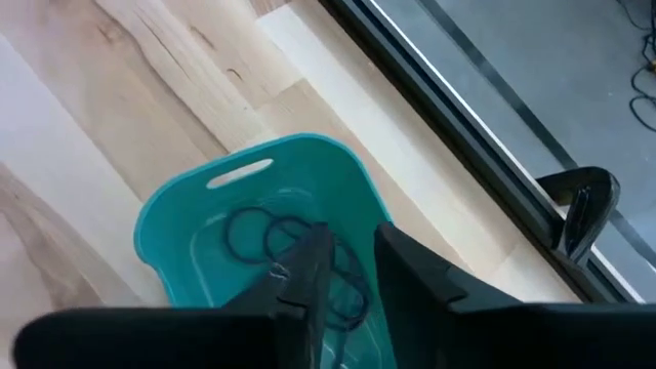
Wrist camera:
1. Give me the side offset to the teal basket at pixel (313, 186), measured from the fingertips. Tell me briefly.
0.019 m to the left, approximately.
